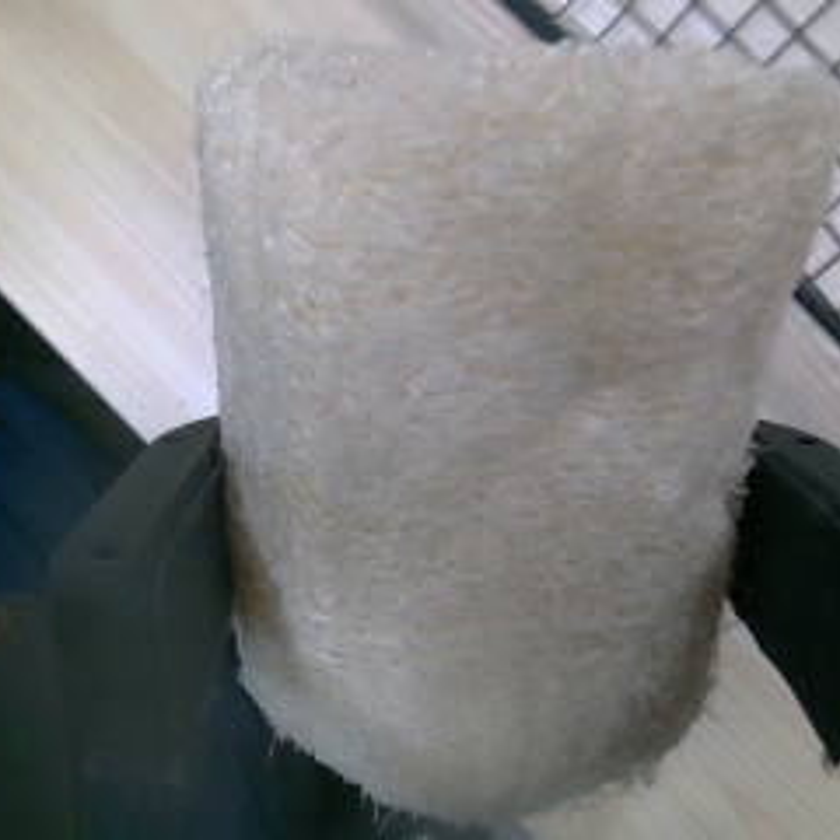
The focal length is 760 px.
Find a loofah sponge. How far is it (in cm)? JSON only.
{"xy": [512, 222], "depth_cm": 5.9}
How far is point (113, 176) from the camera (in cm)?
27.2
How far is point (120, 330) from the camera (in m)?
0.285
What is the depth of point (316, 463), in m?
0.072
